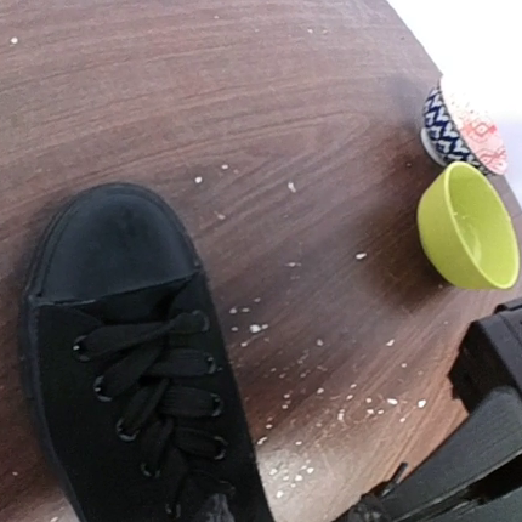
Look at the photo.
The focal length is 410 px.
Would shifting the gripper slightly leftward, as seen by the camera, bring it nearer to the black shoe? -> yes
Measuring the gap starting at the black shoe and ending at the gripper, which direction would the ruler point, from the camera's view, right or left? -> right
